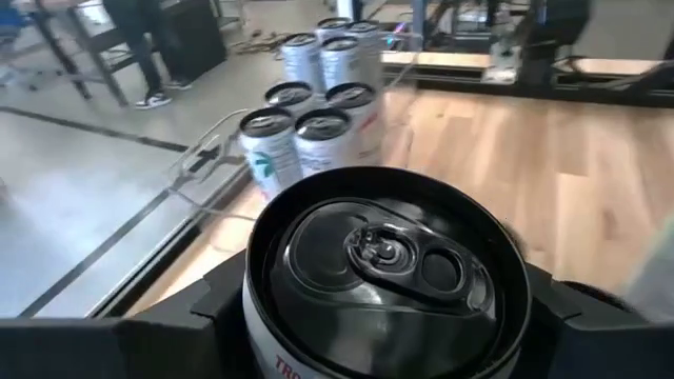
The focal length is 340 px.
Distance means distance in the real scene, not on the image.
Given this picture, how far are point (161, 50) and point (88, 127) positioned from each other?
958 mm

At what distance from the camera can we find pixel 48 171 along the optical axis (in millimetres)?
2429

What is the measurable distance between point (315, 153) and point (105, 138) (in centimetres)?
305.0

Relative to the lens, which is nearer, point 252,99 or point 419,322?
point 419,322

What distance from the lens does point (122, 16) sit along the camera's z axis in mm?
2948

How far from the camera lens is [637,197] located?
0.40 m

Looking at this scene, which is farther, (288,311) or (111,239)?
(111,239)

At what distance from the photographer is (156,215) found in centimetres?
189.1

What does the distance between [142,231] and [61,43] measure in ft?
8.02

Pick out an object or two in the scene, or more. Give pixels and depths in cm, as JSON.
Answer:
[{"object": "held can", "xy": [384, 279], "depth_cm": 7.0}]

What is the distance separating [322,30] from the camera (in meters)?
0.52

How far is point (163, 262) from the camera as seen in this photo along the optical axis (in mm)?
410

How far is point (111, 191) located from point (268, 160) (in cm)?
227.4

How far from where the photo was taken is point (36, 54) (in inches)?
135.02

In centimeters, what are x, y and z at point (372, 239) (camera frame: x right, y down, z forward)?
(0.8, 1.1, 7.9)

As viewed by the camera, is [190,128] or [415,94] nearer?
[415,94]

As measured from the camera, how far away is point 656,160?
438mm

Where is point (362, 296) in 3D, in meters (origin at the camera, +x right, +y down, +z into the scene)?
(0.005, 0.021, 0.070)
